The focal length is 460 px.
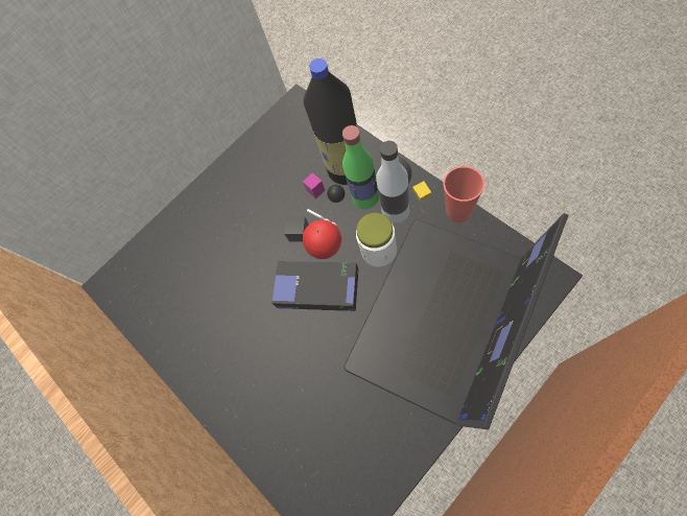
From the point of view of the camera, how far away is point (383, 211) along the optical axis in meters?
0.958

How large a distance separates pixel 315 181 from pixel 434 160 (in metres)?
0.843

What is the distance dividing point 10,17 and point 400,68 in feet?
4.779

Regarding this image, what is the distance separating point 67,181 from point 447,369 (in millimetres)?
851

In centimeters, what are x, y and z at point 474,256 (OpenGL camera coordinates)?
(26.4, 0.3, -91.4)

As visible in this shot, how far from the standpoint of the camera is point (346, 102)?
82.2 centimetres

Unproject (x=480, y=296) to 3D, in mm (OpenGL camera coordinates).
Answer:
(267, -74, -881)

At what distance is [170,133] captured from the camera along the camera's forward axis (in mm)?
1079

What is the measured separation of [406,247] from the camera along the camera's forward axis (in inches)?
37.19

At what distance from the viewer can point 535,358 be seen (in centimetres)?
140.0

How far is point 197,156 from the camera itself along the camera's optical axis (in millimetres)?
1185

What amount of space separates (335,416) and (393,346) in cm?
16.9

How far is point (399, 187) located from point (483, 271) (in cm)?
23.9

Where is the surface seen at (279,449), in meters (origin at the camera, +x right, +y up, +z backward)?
(-0.118, -0.355, -0.849)

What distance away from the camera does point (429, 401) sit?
826mm

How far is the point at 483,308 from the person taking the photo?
2.859 ft

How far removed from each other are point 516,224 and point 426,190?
0.724 metres

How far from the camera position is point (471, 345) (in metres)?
0.850
